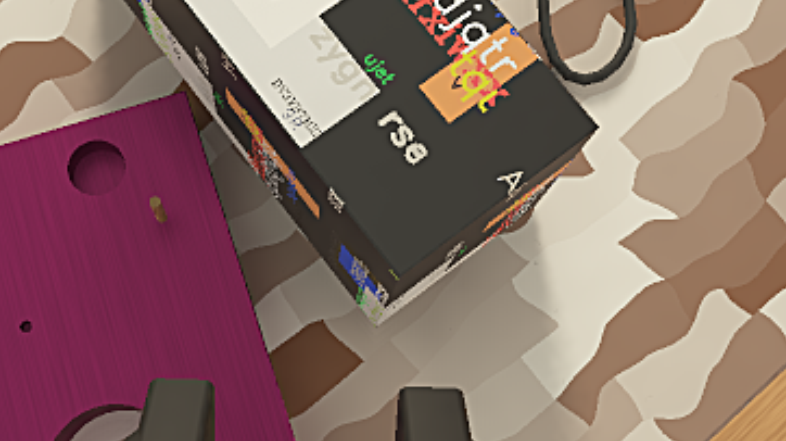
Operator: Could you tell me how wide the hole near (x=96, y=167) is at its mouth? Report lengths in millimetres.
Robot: Approximately 24 mm.
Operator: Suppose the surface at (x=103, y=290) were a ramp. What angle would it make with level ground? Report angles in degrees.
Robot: Approximately 0 degrees.
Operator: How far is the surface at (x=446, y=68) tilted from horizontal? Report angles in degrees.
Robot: Approximately 0 degrees.
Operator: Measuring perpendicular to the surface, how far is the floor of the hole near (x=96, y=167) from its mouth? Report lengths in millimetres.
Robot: Approximately 14 mm.
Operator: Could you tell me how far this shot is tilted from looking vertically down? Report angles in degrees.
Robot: Approximately 15 degrees.
